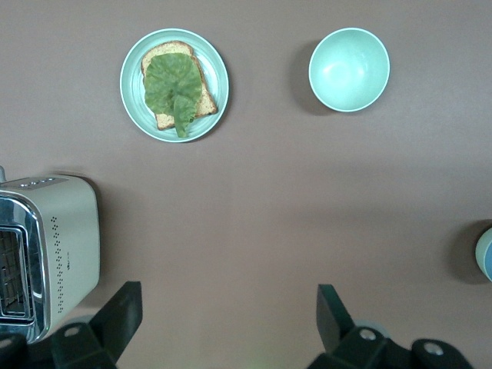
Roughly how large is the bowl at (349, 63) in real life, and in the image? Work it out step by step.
Physical size ≈ 13.6 cm
Edges: (349, 28), (349, 111)
Size in pixels = 111 - 28 = 83 px
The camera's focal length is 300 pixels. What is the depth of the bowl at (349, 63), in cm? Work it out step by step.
Distance from the camera = focal length * physical size / size in pixels = 300 * 13.6 / 83 = 49.2 cm
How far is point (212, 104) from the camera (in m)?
0.542
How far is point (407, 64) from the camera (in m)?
0.543
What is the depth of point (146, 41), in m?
0.529
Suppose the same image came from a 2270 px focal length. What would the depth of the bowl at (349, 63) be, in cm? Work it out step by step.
Distance from the camera = focal length * physical size / size in pixels = 2270 * 13.6 / 83 = 372.0 cm
